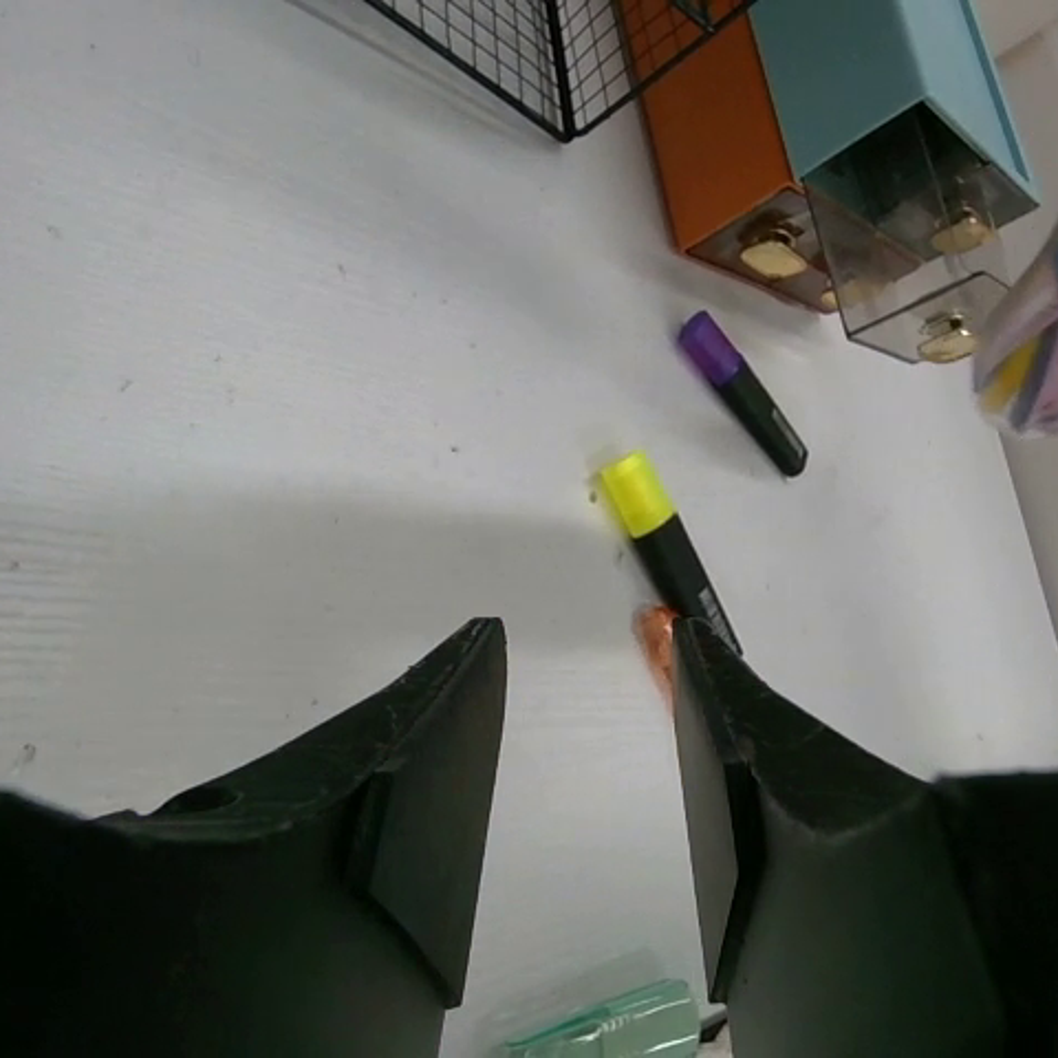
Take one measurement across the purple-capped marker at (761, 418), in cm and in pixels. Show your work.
True size ≈ 10.5 cm
Endpoints: (688, 322), (802, 471)
Size in the image = √((802 - 688)² + (471 - 322)²) = 188 px
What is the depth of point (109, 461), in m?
0.226
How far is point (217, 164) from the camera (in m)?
0.276
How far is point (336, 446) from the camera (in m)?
0.279
